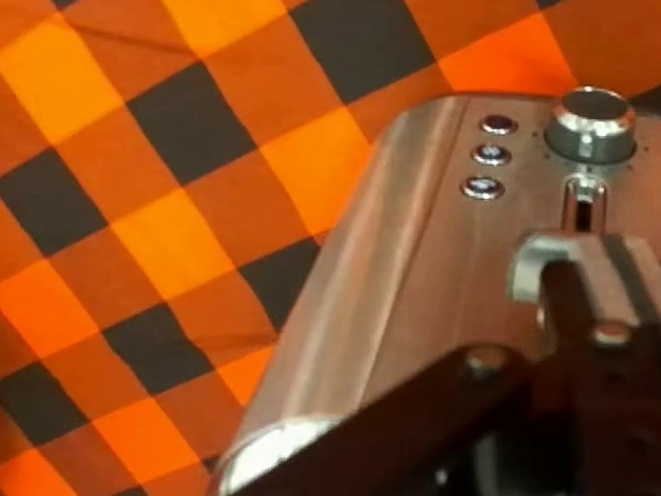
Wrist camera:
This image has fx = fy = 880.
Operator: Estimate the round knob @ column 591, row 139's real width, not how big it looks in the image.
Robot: 24 mm
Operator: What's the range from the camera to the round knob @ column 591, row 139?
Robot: 252 mm
